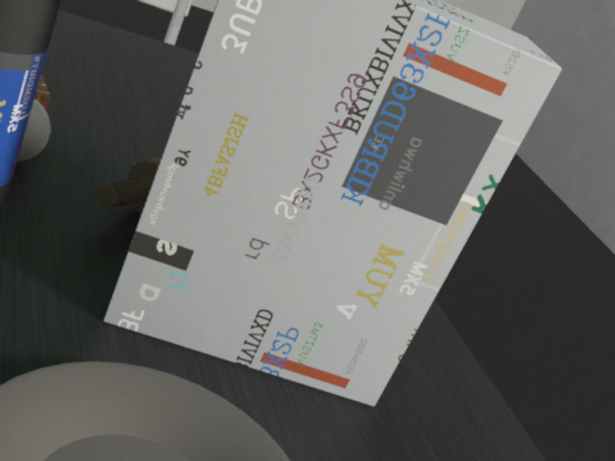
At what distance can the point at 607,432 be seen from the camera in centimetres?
245.1

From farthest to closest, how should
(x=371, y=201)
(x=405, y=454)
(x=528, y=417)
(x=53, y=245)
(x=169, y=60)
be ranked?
(x=528, y=417) → (x=169, y=60) → (x=53, y=245) → (x=405, y=454) → (x=371, y=201)

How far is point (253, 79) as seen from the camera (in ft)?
1.231

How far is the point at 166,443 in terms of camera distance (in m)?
0.366

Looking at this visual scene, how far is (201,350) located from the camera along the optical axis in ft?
1.446

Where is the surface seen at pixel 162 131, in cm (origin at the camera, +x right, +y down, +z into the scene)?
(-12.1, -8.3, 68.8)

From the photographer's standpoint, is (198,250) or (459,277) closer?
(198,250)

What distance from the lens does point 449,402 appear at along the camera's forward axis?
0.498 m

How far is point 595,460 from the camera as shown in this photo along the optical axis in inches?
89.99

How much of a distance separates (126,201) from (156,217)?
120 mm

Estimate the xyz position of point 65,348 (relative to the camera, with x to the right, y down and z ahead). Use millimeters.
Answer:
(-118, 57, 402)

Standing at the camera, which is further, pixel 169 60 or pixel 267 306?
pixel 169 60

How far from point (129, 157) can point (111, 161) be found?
0.021 m

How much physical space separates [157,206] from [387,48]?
0.440 ft

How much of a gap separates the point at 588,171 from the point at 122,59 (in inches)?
154.45

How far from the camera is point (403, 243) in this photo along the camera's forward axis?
41.6cm

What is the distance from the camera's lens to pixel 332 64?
1.225 ft
